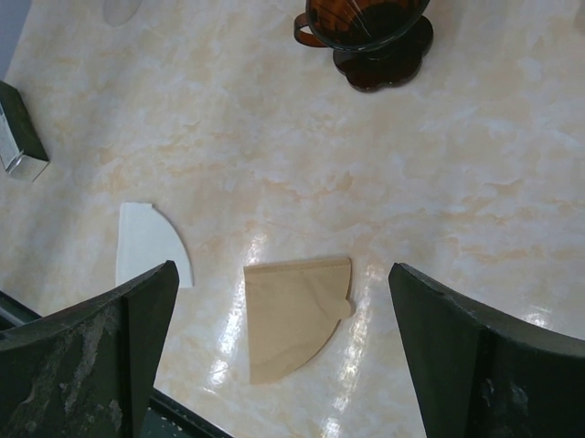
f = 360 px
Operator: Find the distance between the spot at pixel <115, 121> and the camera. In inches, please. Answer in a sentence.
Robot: From where the picture was taken, the spot at pixel <115, 121> is about 19.8in away.
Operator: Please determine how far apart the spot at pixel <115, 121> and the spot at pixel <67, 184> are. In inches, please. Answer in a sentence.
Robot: The spot at pixel <115, 121> and the spot at pixel <67, 184> are 4.7in apart.
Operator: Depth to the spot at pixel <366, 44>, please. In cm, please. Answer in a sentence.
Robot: Looking through the camera, the spot at pixel <366, 44> is about 28.5cm away.
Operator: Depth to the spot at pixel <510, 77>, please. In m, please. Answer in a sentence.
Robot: From the lens, the spot at pixel <510, 77> is about 0.313m away.
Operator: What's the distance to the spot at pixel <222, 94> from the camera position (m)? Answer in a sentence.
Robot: The range from the camera to the spot at pixel <222, 94> is 0.436m.
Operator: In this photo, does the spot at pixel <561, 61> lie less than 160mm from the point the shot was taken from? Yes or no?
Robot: no
